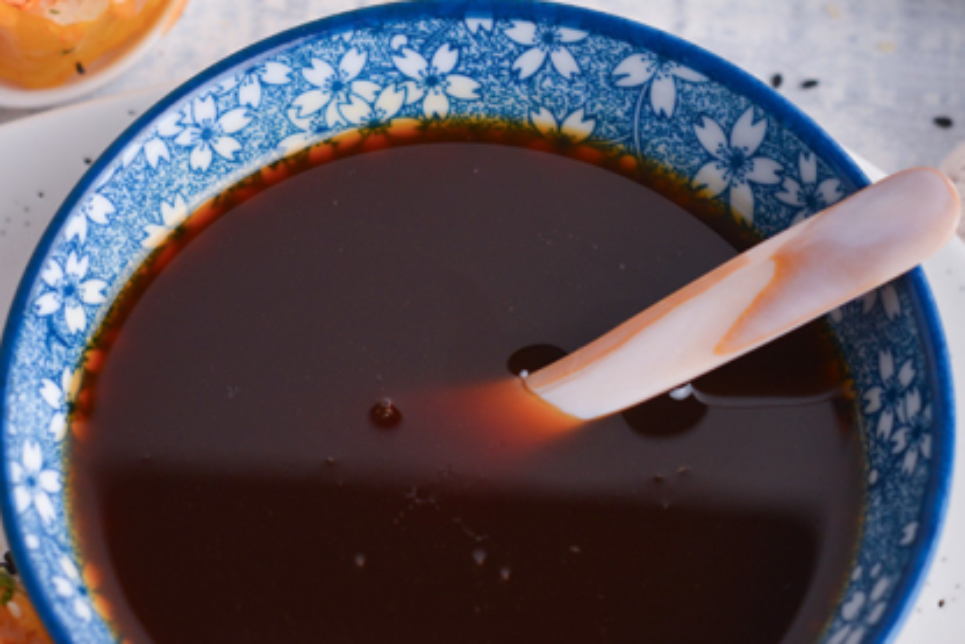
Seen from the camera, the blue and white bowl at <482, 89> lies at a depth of nine inches.
